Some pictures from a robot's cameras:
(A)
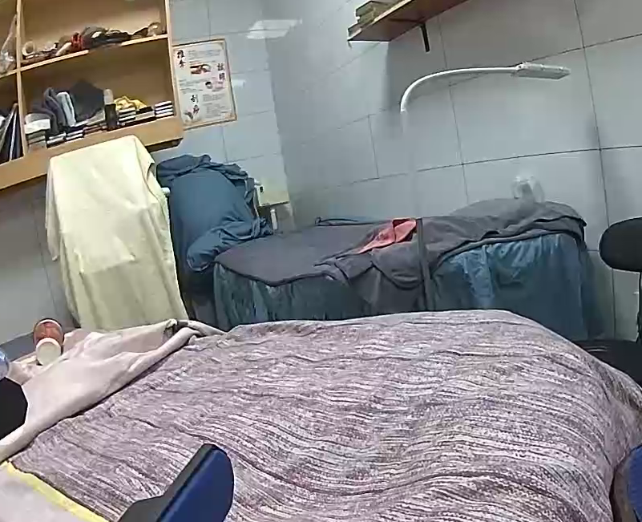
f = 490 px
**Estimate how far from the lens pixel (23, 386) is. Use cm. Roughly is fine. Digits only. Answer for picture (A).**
68

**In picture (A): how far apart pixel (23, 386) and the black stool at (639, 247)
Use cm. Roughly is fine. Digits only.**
125

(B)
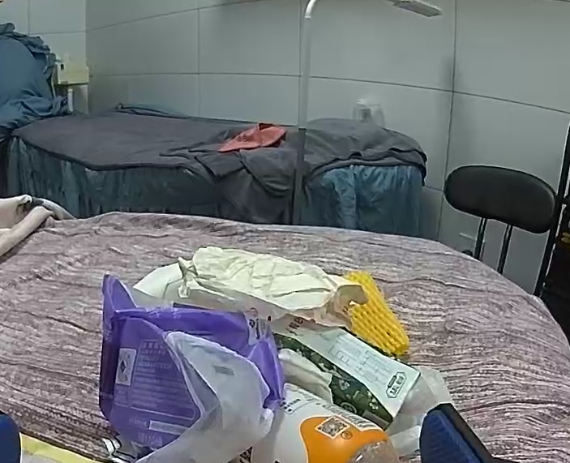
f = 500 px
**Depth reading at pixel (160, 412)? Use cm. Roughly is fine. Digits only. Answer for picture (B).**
22

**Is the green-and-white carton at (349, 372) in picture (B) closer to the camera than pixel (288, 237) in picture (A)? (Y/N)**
Y.

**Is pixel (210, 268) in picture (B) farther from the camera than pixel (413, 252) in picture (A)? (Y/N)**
N.

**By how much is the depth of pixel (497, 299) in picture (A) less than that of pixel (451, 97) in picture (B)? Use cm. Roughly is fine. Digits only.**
36

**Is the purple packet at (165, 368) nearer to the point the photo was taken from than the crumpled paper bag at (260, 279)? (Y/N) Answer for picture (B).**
Y.

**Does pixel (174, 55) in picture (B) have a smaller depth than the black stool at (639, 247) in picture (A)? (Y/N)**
N.

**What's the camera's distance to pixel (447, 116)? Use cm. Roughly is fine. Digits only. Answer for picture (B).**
139

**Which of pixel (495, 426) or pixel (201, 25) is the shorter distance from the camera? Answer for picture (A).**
pixel (495, 426)

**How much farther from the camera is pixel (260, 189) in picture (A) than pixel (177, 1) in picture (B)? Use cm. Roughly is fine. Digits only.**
98

